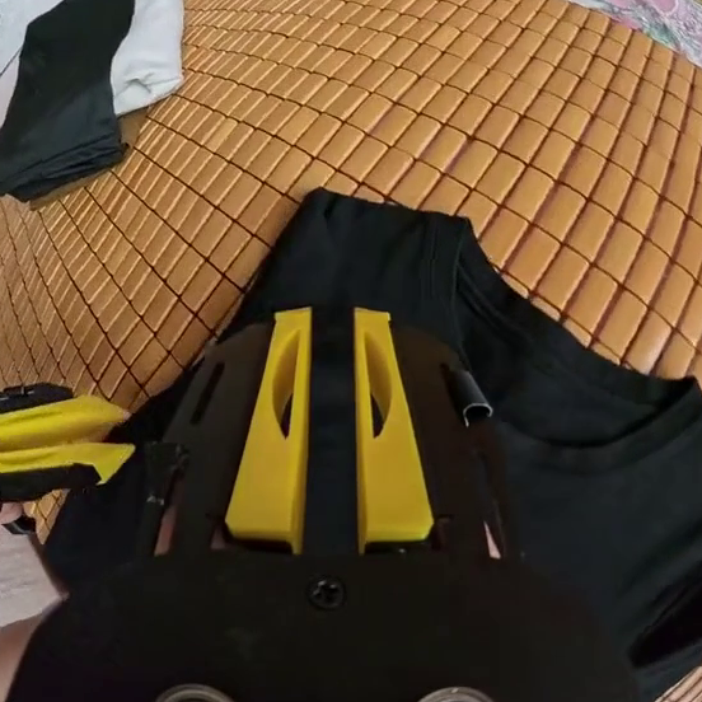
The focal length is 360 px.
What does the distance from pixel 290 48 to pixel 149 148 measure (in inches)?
5.92

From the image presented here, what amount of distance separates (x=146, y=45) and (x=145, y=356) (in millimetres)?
283

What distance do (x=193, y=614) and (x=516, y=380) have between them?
0.518 ft

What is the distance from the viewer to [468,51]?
0.188 meters

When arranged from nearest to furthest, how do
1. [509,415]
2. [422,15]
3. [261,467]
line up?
1. [261,467]
2. [509,415]
3. [422,15]

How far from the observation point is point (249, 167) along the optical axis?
216 mm

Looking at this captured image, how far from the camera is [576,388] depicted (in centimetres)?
15.2

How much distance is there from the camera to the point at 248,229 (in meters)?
0.211

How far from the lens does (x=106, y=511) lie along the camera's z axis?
0.688 feet

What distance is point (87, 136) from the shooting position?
8.83 inches

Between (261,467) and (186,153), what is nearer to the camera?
(261,467)

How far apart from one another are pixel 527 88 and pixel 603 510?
0.247 meters

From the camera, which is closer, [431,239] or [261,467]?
[261,467]

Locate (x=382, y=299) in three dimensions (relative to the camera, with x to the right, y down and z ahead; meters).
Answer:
(0.016, -0.027, 0.183)

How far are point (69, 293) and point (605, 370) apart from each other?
0.388 meters

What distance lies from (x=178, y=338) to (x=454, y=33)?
297 mm

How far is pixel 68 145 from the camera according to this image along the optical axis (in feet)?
0.735

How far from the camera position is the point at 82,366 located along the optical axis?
0.235 metres

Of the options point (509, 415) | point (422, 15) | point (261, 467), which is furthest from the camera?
point (422, 15)

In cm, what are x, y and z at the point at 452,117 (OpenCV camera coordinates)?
(6.5, -14.2, 18.6)

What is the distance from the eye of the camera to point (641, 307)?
14.8cm

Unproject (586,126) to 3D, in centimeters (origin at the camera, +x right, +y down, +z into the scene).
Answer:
(14.7, -13.1, 16.3)

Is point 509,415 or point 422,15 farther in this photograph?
point 422,15
